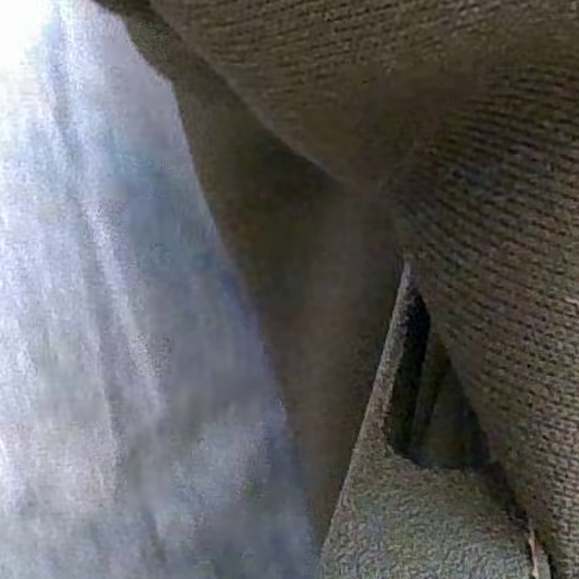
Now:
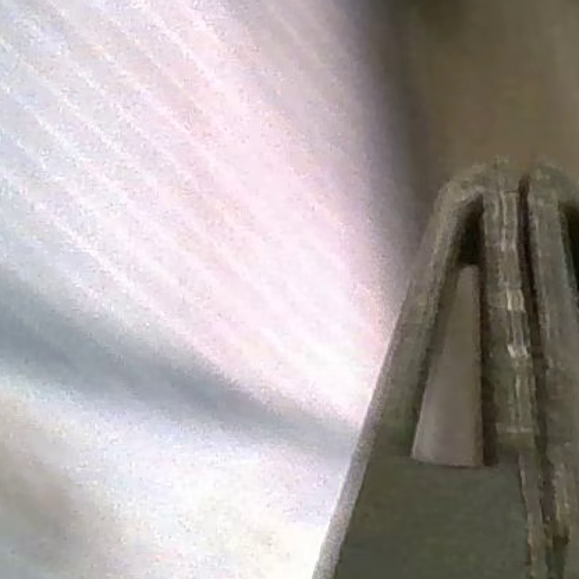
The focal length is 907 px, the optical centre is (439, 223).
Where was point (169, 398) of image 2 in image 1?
out of view
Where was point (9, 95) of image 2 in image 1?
out of view
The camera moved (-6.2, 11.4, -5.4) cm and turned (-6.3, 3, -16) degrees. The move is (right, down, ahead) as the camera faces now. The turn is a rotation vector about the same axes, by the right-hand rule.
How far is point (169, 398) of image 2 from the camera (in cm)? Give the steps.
In image 1: out of view, so can't triangulate
Depth ~ 22.8 cm
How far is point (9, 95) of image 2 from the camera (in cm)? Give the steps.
In image 1: out of view, so can't triangulate
Depth ~ 20.9 cm
